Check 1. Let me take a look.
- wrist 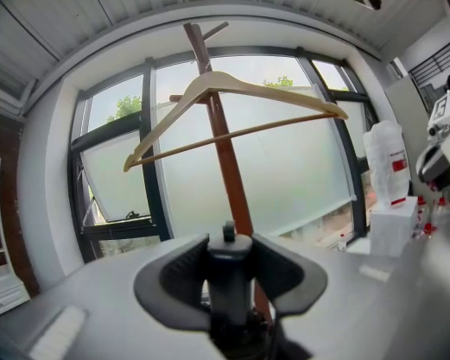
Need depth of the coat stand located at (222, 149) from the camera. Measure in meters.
Approx. 0.223 metres
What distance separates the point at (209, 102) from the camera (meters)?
Approx. 0.227 metres
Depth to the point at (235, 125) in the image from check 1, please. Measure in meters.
Approx. 0.980 metres
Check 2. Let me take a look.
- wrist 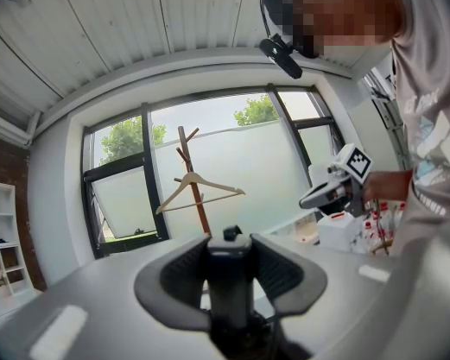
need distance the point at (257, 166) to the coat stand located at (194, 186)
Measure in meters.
Approx. 0.985 metres
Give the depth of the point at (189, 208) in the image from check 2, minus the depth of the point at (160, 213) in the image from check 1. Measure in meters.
0.495 metres
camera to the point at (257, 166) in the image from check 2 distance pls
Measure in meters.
Approx. 1.432 metres
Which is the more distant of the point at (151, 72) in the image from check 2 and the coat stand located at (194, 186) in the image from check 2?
The point at (151, 72) in the image from check 2
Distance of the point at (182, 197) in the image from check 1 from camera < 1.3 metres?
Yes
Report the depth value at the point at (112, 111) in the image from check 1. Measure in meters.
Approx. 0.981 metres
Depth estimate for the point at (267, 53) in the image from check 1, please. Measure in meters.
Approx. 1.028 metres
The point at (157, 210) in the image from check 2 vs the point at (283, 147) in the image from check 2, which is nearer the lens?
The point at (157, 210) in the image from check 2
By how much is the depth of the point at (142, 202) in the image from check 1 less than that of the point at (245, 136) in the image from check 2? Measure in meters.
0.439 metres
